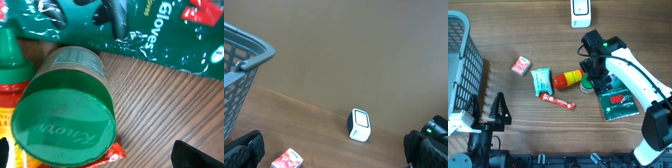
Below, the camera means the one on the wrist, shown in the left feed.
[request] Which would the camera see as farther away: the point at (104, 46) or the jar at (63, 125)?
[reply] point at (104, 46)
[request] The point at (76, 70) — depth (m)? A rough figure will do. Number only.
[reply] 0.10
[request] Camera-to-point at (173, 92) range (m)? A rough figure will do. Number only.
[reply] 0.20
